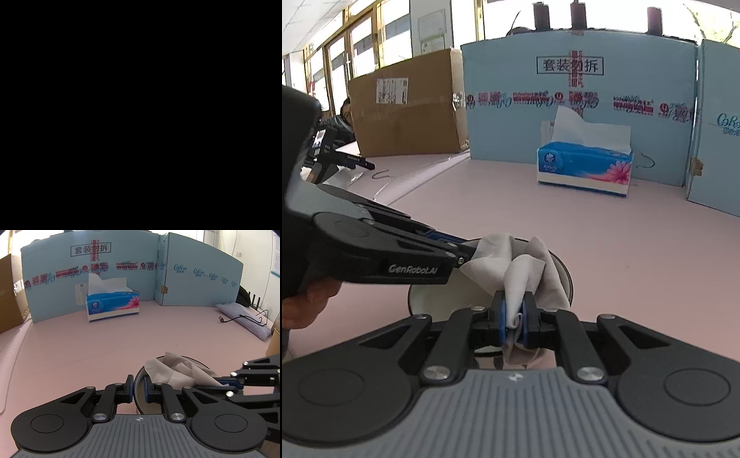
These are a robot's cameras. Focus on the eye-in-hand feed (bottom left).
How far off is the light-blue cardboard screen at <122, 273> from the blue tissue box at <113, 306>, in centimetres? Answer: 14.7 centimetres
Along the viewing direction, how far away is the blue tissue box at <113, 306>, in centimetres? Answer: 34.7 centimetres
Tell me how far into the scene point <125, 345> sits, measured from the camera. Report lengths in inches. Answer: 11.0 inches
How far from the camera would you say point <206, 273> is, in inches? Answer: 16.5 inches
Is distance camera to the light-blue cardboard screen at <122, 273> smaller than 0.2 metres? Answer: no
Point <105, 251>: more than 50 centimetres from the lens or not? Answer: no
